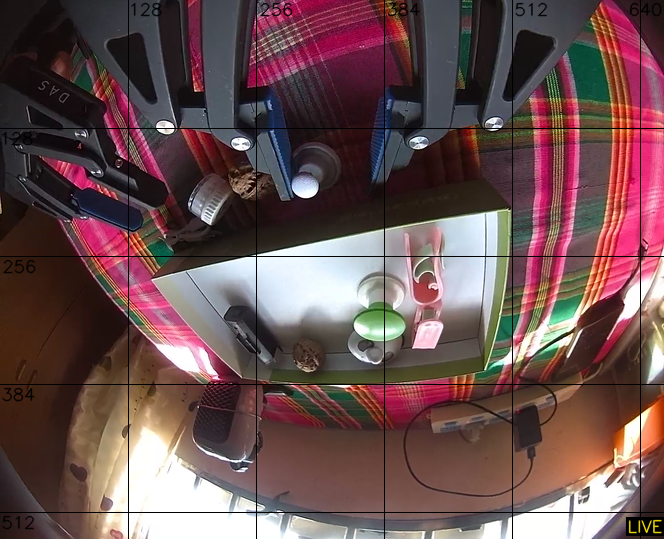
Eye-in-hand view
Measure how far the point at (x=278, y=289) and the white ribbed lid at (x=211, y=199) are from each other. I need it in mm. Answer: roughly 91 millimetres
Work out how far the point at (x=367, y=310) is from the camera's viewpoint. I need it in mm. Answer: 148 millimetres, roughly.
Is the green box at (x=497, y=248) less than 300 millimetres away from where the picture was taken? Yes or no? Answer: yes
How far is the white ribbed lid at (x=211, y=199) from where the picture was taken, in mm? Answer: About 127 millimetres.
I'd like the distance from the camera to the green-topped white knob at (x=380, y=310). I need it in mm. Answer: Roughly 145 millimetres.
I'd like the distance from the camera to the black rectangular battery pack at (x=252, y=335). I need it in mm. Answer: Approximately 210 millimetres.
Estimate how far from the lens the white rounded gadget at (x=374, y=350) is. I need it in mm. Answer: Close to 186 millimetres.
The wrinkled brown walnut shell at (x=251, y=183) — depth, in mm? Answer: Close to 117 millimetres.
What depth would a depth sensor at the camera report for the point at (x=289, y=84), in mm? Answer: 105 millimetres from the camera.
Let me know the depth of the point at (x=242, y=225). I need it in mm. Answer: Around 162 millimetres.
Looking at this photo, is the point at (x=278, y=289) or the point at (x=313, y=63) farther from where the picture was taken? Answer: I'd go with the point at (x=278, y=289).
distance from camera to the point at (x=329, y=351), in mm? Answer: Somewhere near 234 millimetres.
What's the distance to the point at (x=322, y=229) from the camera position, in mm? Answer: About 124 millimetres from the camera.
